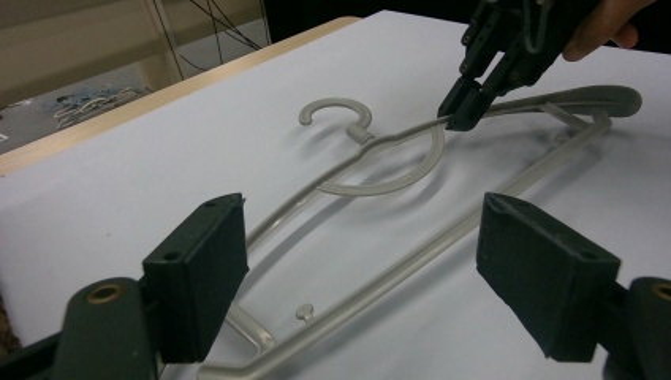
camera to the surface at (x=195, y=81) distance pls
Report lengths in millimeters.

496 mm

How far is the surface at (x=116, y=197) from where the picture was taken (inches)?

11.3 in

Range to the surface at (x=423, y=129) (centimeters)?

29.7 cm

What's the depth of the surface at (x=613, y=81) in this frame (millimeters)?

379 mm

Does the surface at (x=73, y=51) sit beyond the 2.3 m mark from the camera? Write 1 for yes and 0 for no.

0

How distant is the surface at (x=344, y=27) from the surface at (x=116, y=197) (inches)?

17.2 in

